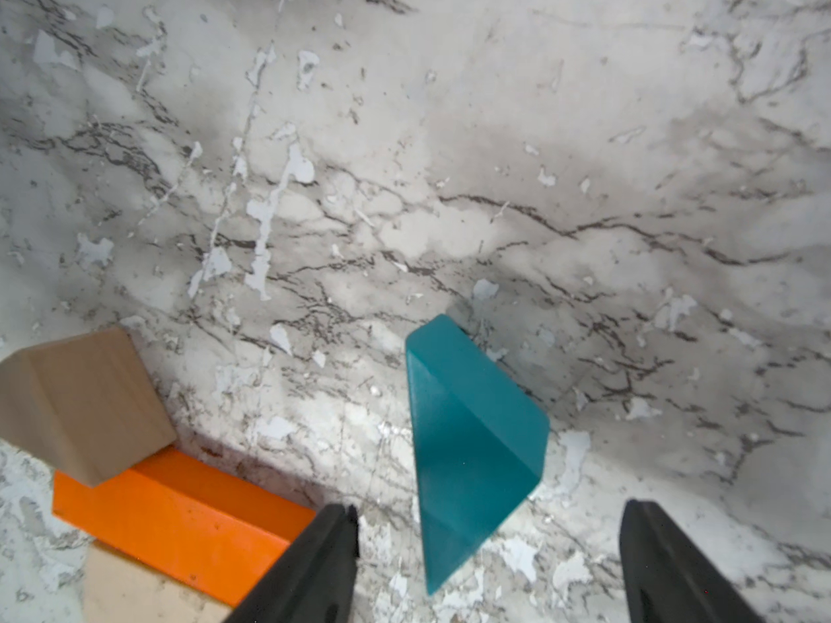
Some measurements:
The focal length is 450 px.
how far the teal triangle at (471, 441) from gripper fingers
20 mm
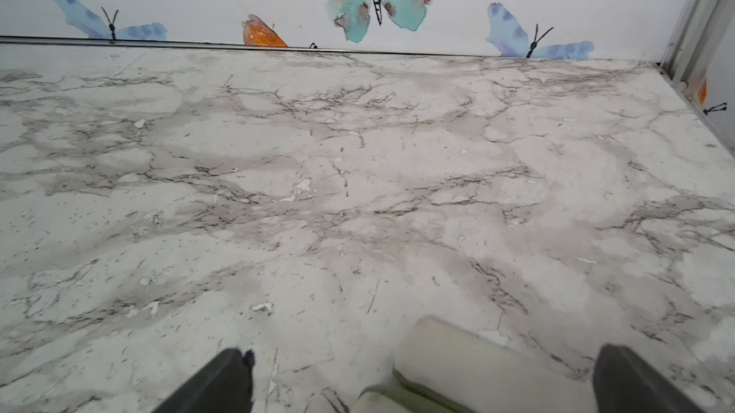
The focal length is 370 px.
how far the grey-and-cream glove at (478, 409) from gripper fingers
84 mm
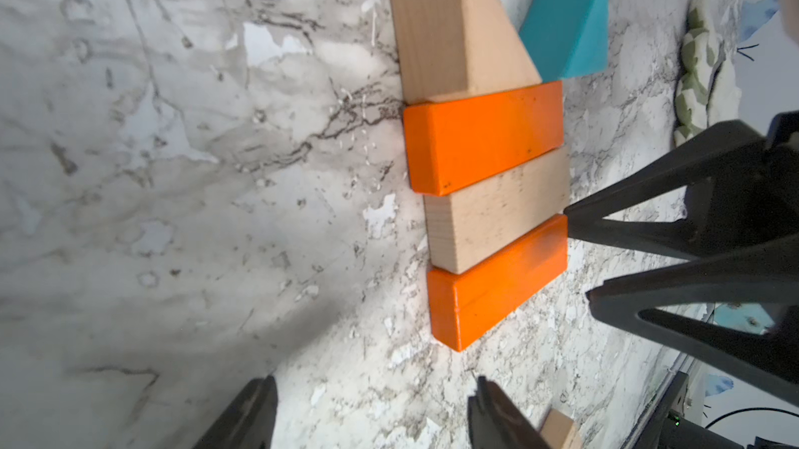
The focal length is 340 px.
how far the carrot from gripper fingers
91 mm
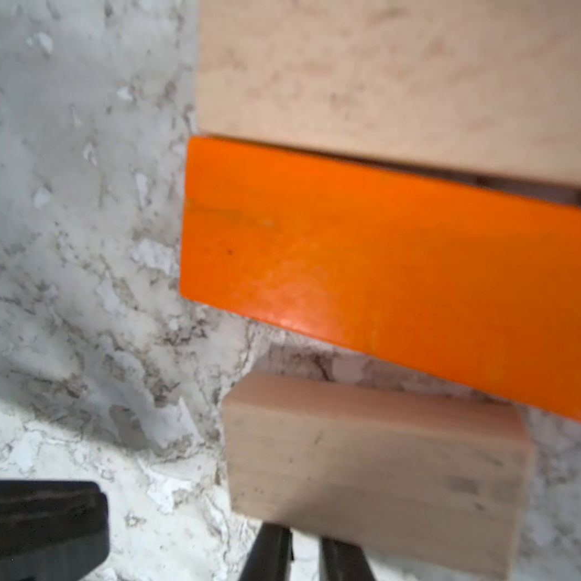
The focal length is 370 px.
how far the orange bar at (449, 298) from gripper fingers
70 mm
